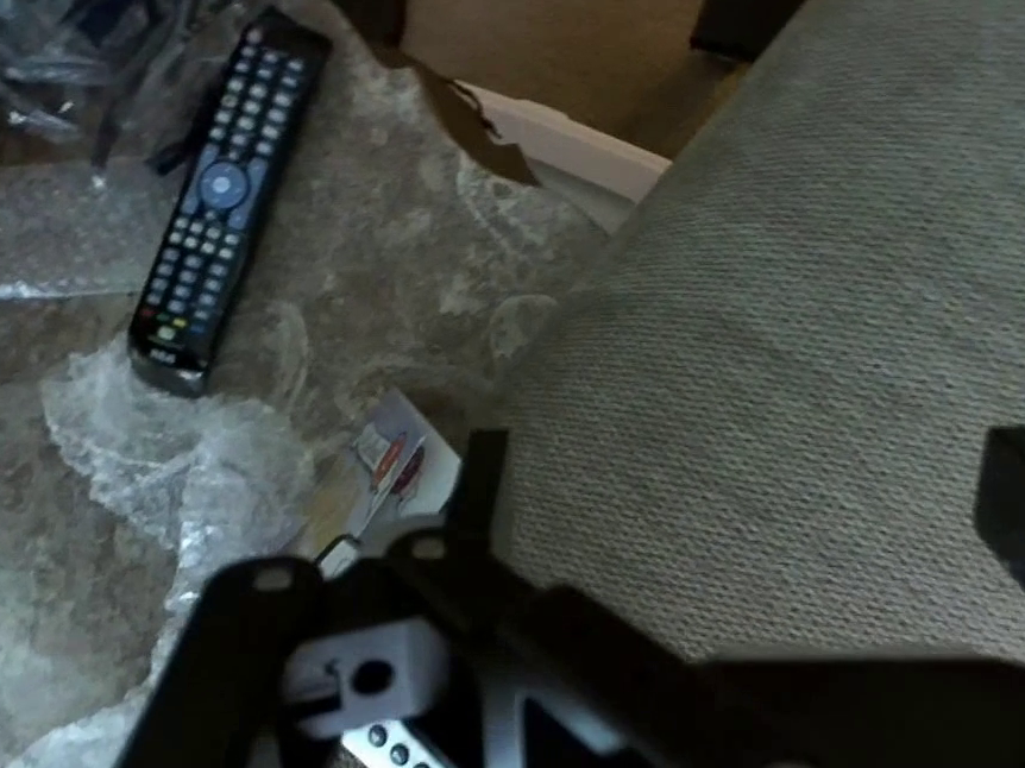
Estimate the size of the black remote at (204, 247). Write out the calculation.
Physical span ≈ 21.4 cm
Endpoints: (153, 384), (290, 20)
Span in pixels = √((290 - 153)² + (384 - 20)²) = 389 px
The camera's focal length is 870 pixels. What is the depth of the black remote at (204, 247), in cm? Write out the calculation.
Distance = focal length × physical span / span in pixels = 870 × 21.4 / 389 = 47.9 cm
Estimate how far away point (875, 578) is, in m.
0.270
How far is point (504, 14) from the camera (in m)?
1.140
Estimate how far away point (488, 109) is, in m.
0.942
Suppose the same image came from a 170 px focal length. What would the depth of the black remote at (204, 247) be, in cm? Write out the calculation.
Distance = focal length × physical span / span in pixels = 170 × 21.4 / 389 = 9.4 cm
